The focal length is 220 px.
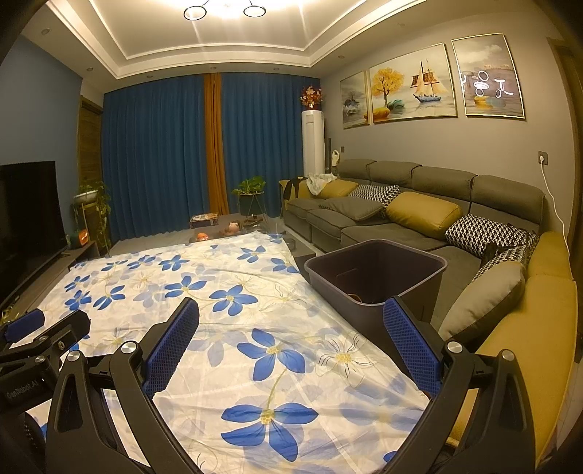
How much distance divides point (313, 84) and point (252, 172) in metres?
1.95

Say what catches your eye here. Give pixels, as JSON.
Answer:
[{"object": "sofa", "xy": [388, 236]}]

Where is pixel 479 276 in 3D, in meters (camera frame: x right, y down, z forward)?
(0.667, 0.133, 0.575)

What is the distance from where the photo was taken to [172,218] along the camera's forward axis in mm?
3119

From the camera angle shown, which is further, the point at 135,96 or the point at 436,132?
the point at 135,96

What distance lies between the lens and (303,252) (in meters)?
1.30

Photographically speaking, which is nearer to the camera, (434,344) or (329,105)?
(434,344)

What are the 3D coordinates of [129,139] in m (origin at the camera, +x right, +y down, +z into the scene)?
(-2.426, -1.488, 2.513)

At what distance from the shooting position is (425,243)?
1364mm

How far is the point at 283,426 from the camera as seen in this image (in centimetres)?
18.5

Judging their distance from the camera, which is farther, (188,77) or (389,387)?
(188,77)

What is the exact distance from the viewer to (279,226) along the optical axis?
10.559ft

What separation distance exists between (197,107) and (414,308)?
3.61 m

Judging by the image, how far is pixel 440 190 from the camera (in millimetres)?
1583

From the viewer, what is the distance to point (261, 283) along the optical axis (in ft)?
1.63

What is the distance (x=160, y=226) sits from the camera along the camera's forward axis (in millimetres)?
3078

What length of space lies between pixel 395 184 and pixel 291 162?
6.403 feet

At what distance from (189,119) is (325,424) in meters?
3.63
